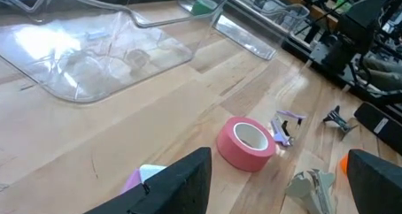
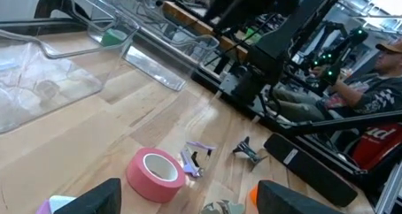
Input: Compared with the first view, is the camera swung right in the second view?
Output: yes
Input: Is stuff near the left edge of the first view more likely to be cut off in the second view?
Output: yes
